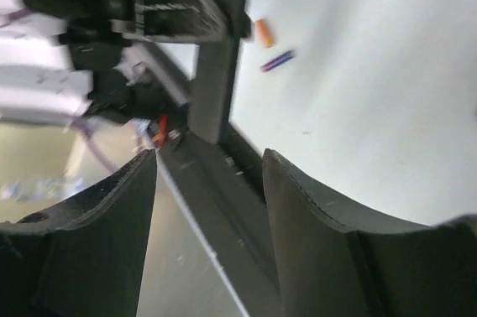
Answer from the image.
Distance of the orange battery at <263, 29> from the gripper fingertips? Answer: 31.8 centimetres
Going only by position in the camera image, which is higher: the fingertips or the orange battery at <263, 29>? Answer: the orange battery at <263, 29>
